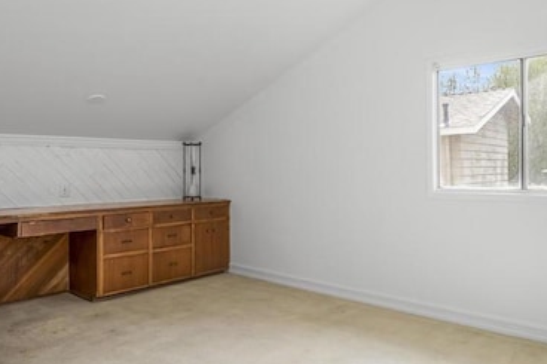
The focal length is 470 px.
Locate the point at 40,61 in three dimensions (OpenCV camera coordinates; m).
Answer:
(-1.63, -0.85, 3.38)

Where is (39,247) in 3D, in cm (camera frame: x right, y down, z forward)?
(-209, 58, 436)

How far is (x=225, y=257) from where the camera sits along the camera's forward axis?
524cm

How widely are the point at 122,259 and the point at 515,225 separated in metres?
3.24

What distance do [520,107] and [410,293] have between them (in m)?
1.64

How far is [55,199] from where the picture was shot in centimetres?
455

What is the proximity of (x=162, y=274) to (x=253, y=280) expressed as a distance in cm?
91

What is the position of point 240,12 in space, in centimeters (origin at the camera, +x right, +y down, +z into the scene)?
(-25, -129, 357)

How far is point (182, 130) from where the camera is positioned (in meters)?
5.33

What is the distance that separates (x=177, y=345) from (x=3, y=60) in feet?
7.31

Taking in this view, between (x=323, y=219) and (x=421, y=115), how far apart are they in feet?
4.37

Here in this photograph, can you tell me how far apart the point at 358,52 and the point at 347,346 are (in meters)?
2.42

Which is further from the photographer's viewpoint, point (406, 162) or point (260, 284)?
point (260, 284)

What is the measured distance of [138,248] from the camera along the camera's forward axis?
4.46 metres

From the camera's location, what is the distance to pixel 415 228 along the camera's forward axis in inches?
148

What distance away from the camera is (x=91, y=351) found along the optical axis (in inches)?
120

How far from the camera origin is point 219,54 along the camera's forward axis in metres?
4.03

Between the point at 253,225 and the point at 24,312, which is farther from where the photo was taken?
the point at 253,225

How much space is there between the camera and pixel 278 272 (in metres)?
4.80

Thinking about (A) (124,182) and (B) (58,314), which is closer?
(B) (58,314)

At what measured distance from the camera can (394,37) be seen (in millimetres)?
3855
